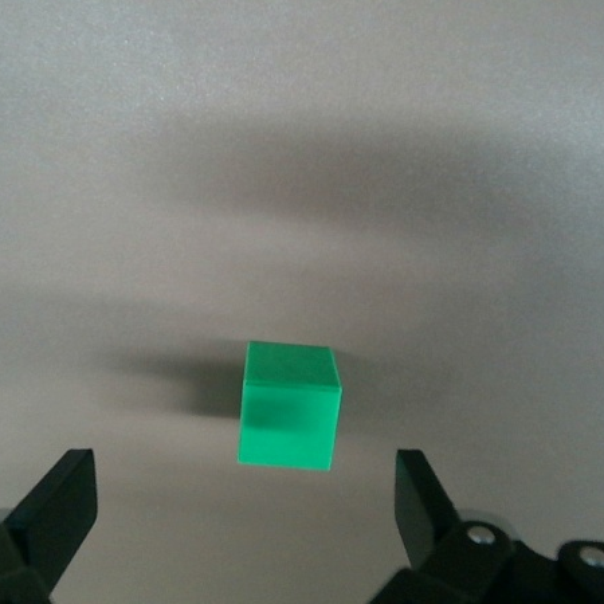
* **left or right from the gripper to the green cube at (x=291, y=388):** Right.
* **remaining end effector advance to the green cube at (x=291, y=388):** 1.5 centimetres.
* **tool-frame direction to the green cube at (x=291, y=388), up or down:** Up.
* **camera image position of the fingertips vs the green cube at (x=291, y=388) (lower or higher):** Lower.
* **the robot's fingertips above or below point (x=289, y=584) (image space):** Above.
